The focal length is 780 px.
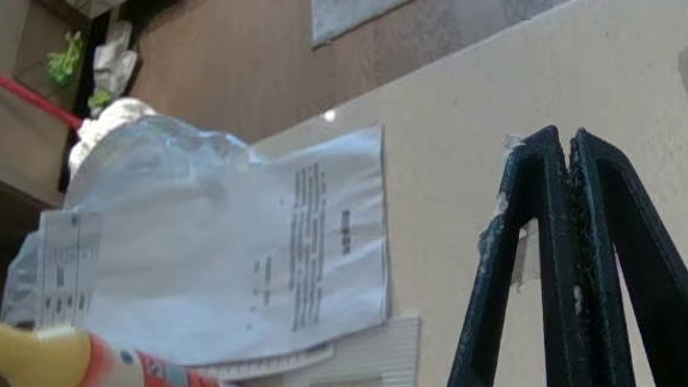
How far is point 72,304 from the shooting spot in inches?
30.04

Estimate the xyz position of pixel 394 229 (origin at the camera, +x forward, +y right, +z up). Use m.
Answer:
(0.649, 0.046, -0.030)

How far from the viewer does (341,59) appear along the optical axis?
76.44 inches

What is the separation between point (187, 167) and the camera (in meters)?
0.796

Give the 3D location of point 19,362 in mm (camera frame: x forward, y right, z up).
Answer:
(483, -181, -97)

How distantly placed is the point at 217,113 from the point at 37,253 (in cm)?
136.0

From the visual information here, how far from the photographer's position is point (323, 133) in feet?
2.477

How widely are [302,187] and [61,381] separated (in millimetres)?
288

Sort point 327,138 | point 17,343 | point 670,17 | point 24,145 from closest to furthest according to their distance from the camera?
point 17,343 < point 670,17 < point 327,138 < point 24,145

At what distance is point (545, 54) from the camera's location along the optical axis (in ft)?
2.099

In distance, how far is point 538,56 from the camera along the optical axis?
2.111 feet

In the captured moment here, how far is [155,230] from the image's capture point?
77.3 cm

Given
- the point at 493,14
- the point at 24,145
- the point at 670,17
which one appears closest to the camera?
the point at 670,17

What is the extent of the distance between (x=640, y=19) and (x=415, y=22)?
4.194ft

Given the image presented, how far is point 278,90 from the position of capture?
2020 mm

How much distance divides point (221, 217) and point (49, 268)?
167 millimetres

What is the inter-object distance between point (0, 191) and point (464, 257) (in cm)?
205.0

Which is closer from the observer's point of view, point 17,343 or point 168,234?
point 17,343

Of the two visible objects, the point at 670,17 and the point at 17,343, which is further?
the point at 670,17

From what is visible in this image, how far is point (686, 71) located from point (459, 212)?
21.0cm

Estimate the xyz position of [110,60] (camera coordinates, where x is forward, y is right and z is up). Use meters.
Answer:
(2.536, -0.691, 0.408)

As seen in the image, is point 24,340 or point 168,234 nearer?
point 24,340

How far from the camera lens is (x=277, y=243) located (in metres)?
0.707
